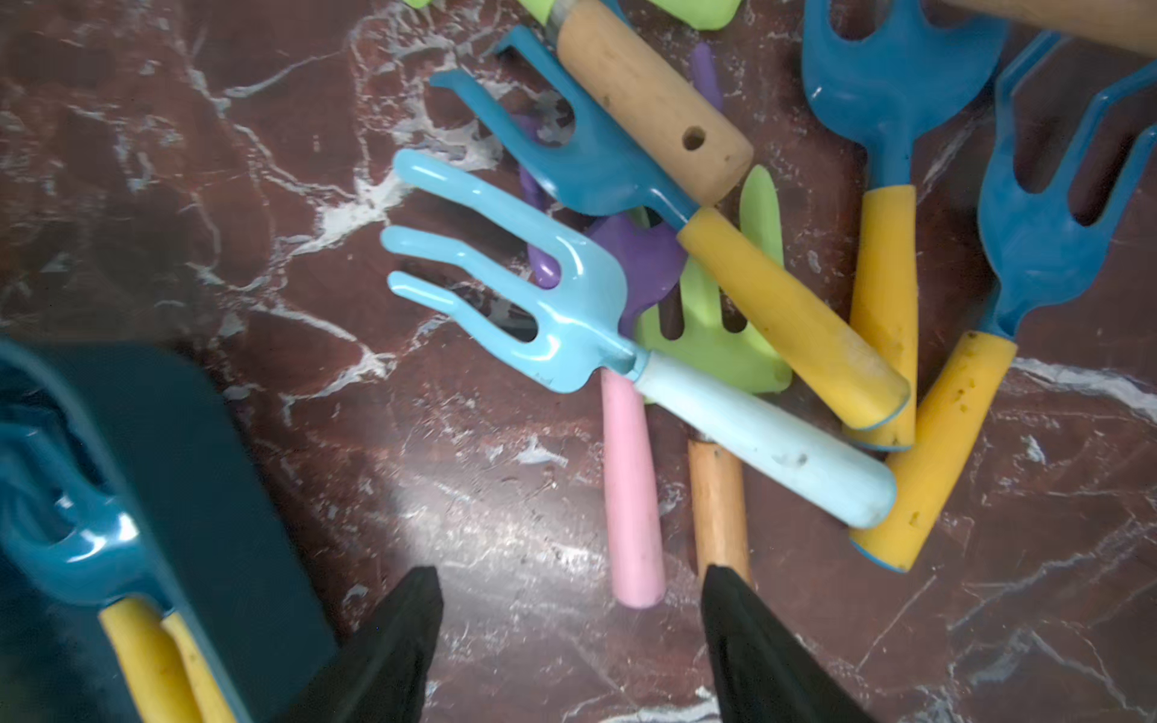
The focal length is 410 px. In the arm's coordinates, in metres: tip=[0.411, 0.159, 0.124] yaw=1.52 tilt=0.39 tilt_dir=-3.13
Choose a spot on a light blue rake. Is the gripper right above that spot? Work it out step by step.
Light blue rake: at (576, 320)
Where the gripper would land: (575, 447)
Error right in the picture ≈ 0.000 m
Error up in the picture ≈ 0.058 m
Picture right, in the arm's axes = (cos(yaw), sin(yaw)) = (cos(1.52), sin(1.52)) = (0.051, 0.999)
Picture up, in the arm's axes = (-sin(yaw), cos(yaw)) = (-0.999, 0.051)
Move = error right * picture right + error up * picture up = 0.000 * (0.051, 0.999) + 0.058 * (-0.999, 0.051) = (-0.058, 0.003) m
Goal = tip + move = (0.411, 0.159) + (-0.058, 0.003) = (0.353, 0.162) m
Distance to move = sqrt((-0.058)^2 + 0.003^2) = 0.058 m
Lined up (within 0.02 m)? 0.058 >= 0.02, so no
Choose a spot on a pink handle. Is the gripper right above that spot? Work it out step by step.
Pink handle: at (628, 489)
Where the gripper would land: (575, 447)
Error right in the picture ≈ 0.024 m
Error up in the picture ≈ -0.011 m
Picture right, in the arm's axes = (cos(yaw), sin(yaw)) = (cos(1.52), sin(1.52)) = (0.051, 0.999)
Picture up, in the arm's axes = (-sin(yaw), cos(yaw)) = (-0.999, 0.051)
Move = error right * picture right + error up * picture up = 0.024 * (0.051, 0.999) + (-0.011) * (-0.999, 0.051) = (0.012, 0.023) m
Goal = tip + move = (0.411, 0.159) + (0.012, 0.023) = (0.423, 0.182) m
Distance to move = sqrt(0.012^2 + 0.023^2) = 0.026 m
Lined up (within 0.02 m)? 0.026 >= 0.02, so no
